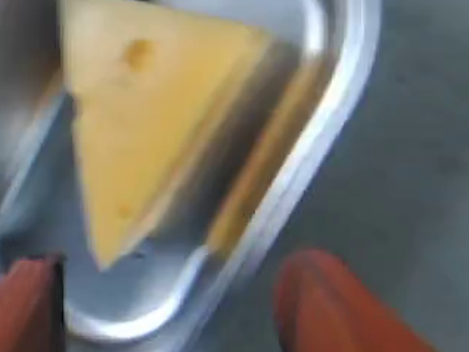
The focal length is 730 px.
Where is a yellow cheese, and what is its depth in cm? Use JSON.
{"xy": [157, 75], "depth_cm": 18.1}
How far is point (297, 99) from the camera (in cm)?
19.4
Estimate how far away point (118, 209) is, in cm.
18.6
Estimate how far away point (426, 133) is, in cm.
18.8
